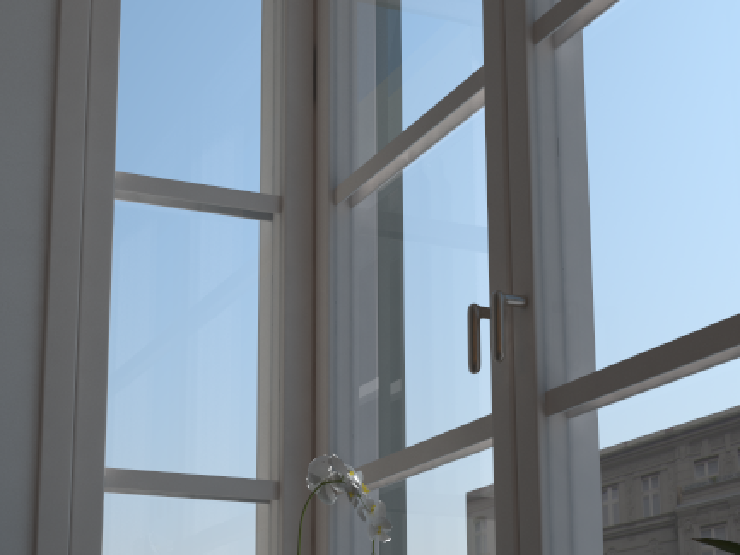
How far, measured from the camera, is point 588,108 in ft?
90.1

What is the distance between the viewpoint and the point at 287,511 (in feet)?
8.55

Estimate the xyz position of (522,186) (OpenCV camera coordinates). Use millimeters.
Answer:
(208, -122, 2107)

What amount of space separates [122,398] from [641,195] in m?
10.8

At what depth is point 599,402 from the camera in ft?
63.3

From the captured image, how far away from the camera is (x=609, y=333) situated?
27538mm

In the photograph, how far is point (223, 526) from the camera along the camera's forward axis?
99.1ft

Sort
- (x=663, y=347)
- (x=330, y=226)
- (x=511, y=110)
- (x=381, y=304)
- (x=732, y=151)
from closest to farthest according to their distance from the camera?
(x=663, y=347), (x=511, y=110), (x=330, y=226), (x=732, y=151), (x=381, y=304)

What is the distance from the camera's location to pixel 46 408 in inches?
97.3

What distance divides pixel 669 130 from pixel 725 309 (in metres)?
3.30

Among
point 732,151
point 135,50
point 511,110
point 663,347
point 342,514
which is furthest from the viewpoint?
point 135,50

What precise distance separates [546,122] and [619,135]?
821 cm

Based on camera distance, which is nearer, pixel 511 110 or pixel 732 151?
pixel 511 110

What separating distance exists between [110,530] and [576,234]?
1332 cm

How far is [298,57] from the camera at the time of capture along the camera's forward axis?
288cm

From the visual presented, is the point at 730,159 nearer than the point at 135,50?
Yes

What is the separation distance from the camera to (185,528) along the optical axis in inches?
1178

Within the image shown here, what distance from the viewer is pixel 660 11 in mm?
26928

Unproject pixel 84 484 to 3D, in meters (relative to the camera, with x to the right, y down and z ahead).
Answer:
(-0.47, 0.34, 2.47)

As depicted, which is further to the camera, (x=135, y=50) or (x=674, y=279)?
(x=135, y=50)

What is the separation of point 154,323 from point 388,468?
2824 cm

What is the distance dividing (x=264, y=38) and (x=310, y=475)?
3889 cm

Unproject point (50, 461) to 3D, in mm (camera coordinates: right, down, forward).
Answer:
(-526, 303, 2447)
